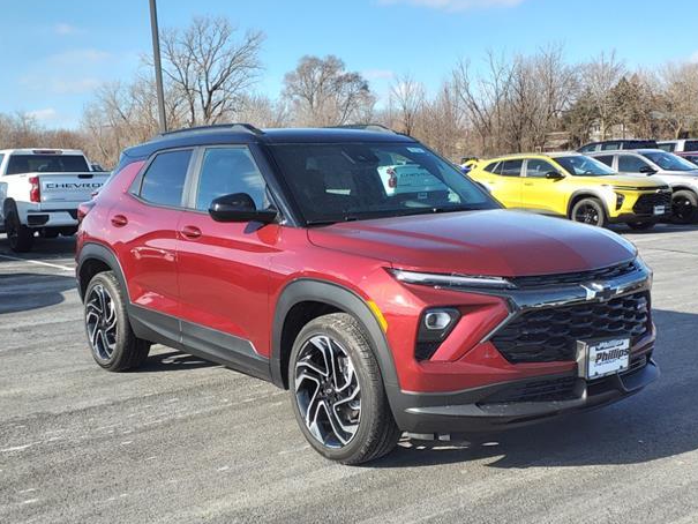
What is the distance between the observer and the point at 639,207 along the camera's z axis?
612 inches

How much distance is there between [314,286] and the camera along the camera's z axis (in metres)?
3.74

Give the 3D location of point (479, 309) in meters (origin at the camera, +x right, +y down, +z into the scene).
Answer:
(0.59, 0.22, 3.25)

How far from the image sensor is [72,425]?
180 inches

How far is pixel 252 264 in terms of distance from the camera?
417 centimetres

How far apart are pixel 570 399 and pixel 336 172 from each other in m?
1.98

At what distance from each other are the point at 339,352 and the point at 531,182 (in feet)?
46.8

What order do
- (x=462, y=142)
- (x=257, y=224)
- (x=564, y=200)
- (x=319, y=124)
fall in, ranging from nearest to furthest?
(x=257, y=224) → (x=564, y=200) → (x=462, y=142) → (x=319, y=124)

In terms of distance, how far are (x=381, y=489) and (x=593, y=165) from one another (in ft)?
48.8

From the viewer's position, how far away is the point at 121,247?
5448 mm

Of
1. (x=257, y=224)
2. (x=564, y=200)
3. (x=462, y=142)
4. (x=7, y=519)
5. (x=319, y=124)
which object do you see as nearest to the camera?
(x=7, y=519)

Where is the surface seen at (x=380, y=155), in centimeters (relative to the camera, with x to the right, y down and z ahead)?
(21, -72, 488)

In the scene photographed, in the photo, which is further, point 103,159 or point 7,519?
point 103,159

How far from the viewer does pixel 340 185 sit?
444 cm

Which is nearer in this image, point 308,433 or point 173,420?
point 308,433

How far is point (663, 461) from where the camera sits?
3.69 meters

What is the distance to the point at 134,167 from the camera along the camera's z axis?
18.6ft

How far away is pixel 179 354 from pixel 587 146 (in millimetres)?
21619

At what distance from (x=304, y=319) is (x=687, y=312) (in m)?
4.71

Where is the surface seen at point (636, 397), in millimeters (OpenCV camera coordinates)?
(1834, 866, 4627)

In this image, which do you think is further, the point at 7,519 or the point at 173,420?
the point at 173,420

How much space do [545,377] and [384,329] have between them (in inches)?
30.2

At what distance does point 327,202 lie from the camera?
4.27m
